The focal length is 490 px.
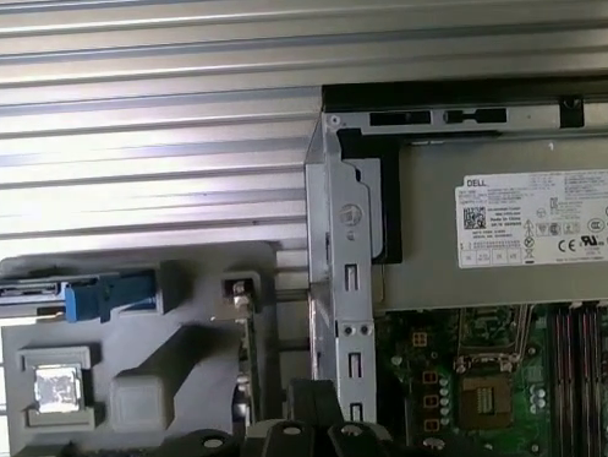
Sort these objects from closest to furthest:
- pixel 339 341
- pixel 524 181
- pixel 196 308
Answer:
pixel 339 341 → pixel 524 181 → pixel 196 308

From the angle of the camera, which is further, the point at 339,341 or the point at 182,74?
the point at 182,74

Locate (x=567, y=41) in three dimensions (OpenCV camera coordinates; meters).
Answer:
(0.204, -0.146, 0.390)

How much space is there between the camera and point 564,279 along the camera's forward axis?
22.9 cm

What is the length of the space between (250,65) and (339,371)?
26.2 centimetres

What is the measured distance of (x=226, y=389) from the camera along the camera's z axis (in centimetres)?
36.6

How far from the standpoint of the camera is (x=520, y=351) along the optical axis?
36.3 centimetres

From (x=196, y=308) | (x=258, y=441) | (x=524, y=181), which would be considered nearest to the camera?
(x=258, y=441)

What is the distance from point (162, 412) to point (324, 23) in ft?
0.999

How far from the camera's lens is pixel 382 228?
212mm

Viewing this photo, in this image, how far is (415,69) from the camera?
385mm

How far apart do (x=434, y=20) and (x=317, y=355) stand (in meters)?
0.272

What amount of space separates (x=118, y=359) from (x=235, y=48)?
0.259m

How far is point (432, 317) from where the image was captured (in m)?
0.363

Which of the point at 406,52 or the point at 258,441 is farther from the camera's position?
the point at 406,52

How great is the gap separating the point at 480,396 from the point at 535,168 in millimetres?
211

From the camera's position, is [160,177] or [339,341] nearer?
[339,341]

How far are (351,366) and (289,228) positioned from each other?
184 mm

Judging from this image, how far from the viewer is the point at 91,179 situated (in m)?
0.373

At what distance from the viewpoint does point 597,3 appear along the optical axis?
1.284 ft

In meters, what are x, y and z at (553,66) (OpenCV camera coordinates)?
(0.194, -0.126, 0.389)

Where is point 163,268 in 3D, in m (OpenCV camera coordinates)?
(-0.101, 0.029, 0.340)

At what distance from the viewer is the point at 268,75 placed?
1.247 ft
